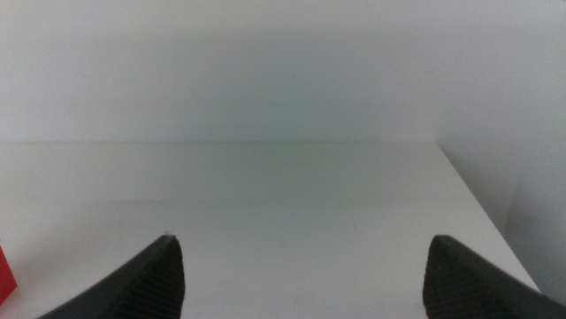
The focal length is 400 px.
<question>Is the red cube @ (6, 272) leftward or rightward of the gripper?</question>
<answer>Left</answer>
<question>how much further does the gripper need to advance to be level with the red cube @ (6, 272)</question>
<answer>20.4 cm</answer>
